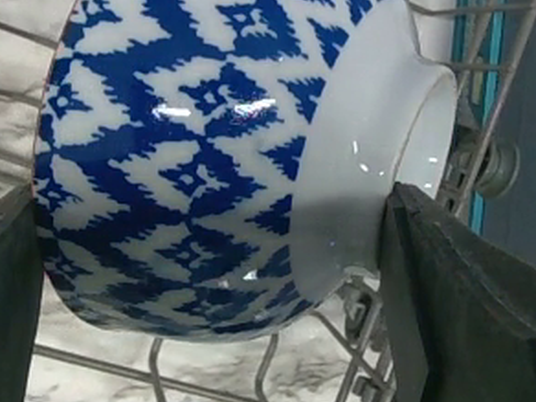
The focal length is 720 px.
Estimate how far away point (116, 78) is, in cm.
12.1
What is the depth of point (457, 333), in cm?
10.6
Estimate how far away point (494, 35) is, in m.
0.359
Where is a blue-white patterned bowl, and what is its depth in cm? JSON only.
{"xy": [241, 98], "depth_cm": 12.2}
